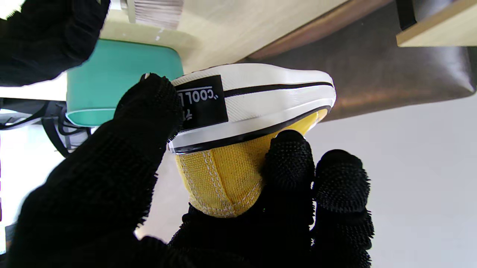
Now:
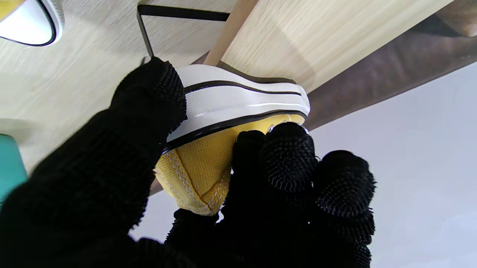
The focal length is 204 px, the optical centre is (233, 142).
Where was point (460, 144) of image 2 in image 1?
out of view
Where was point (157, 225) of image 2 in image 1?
hidden
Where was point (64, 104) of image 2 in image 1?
[229, 23]
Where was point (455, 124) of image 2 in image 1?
out of view
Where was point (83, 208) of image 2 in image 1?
on the gripper
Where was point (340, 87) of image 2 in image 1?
out of view
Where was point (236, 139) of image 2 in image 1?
moved
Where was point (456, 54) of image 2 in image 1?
out of view
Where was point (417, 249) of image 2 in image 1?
out of view
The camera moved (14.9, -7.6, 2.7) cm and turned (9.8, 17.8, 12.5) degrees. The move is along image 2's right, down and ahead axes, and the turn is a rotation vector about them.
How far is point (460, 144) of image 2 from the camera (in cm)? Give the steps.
Match in image 1: out of view, so can't triangulate
Depth by eye ≈ 24.6 cm
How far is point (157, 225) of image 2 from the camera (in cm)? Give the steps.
Match in image 1: hidden, so can't triangulate
Depth by eye ≈ 49.9 cm
